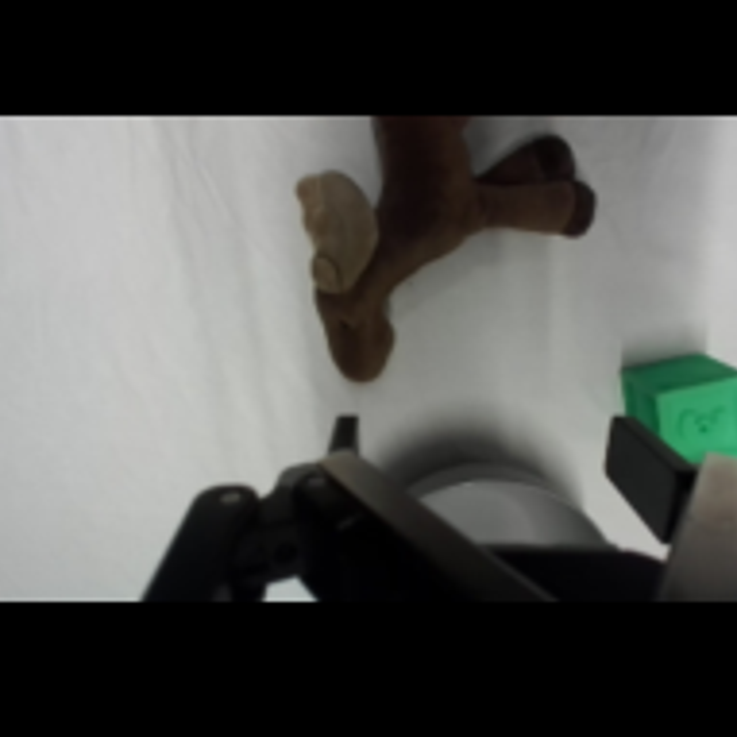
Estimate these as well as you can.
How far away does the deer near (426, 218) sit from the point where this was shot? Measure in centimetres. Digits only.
25.3
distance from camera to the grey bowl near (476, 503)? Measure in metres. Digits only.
0.353
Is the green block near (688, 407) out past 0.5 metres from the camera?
No
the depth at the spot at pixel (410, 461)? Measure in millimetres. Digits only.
348
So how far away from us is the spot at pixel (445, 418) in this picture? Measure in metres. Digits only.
0.337
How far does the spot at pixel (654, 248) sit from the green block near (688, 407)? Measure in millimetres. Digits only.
105
